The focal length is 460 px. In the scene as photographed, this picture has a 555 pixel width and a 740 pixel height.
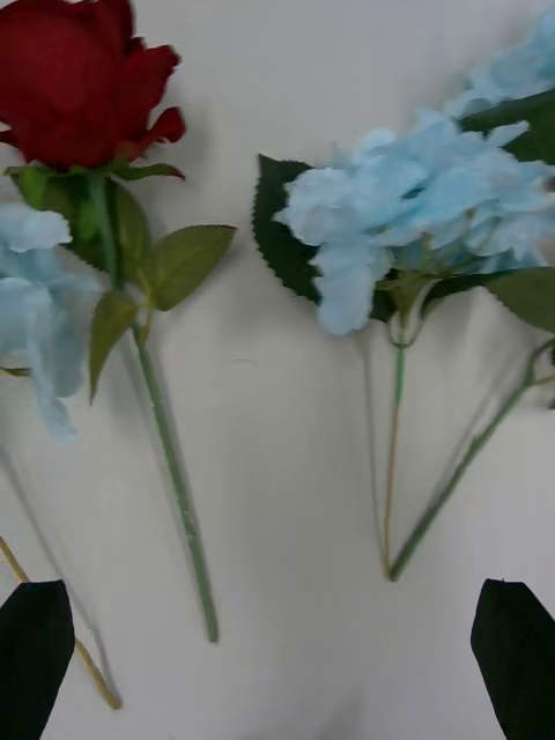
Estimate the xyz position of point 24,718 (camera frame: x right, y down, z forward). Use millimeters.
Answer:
(-48, 67, 86)

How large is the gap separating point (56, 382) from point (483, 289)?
0.272 metres

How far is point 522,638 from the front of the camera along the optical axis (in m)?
0.087

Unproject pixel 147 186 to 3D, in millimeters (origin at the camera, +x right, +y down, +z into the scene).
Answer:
(-67, -97, 237)

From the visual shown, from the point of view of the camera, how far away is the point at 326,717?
1.054ft

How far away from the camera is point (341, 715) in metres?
0.325

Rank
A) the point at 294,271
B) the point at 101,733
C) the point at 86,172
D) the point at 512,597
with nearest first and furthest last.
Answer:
the point at 512,597, the point at 86,172, the point at 294,271, the point at 101,733

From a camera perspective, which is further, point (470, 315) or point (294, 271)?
point (470, 315)

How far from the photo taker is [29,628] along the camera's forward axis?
88 mm

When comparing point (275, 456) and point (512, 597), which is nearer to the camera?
point (512, 597)

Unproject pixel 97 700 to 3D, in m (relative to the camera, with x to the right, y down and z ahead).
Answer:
(-0.107, 0.200, 0.271)

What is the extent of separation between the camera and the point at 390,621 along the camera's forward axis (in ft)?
1.065

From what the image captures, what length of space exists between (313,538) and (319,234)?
0.639ft

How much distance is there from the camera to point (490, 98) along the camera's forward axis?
0.800ft

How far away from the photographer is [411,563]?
322 mm

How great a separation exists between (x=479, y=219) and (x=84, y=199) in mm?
185

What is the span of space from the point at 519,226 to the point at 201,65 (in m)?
0.183

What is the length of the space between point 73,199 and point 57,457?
13.4cm

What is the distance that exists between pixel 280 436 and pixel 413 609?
0.571 feet

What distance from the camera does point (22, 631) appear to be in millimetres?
86

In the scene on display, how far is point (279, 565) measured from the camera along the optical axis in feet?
0.959

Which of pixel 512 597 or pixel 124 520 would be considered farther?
pixel 124 520

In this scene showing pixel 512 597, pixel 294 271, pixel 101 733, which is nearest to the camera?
pixel 512 597
